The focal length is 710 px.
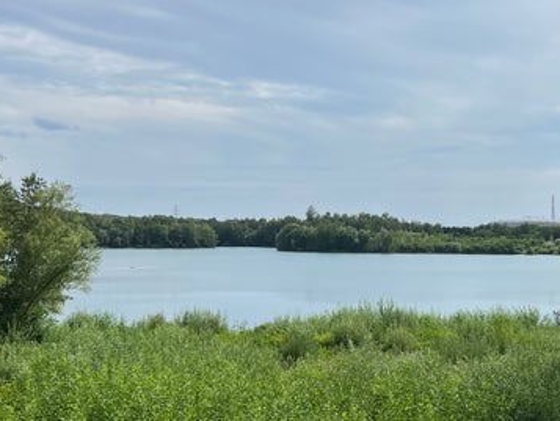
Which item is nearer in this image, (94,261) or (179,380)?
(179,380)

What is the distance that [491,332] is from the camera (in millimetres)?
15937

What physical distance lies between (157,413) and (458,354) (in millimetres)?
7974

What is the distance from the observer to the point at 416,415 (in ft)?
23.1

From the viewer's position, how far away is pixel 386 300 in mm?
20116

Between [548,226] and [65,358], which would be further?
[548,226]

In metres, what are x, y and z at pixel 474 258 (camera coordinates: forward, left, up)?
(55.00, -15.40, -3.80)

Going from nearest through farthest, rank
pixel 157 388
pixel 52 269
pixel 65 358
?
pixel 157 388 → pixel 65 358 → pixel 52 269

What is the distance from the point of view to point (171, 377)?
8.89 meters

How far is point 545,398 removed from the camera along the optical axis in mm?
7375

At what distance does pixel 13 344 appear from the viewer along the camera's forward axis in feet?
52.2

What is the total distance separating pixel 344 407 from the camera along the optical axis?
7933mm

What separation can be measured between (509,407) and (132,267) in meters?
42.7

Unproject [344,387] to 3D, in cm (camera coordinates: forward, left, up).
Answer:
(896, -82, -223)

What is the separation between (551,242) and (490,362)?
36418 millimetres

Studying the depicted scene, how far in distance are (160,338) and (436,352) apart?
229 inches

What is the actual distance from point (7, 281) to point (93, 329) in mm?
2371

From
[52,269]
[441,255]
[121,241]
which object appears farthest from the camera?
[441,255]

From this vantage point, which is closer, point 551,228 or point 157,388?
point 157,388

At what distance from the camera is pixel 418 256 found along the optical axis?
59396 millimetres

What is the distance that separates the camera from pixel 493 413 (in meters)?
7.12

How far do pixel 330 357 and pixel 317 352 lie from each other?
87 cm

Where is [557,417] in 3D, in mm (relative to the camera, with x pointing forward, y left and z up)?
(6819, -2766, -2068)
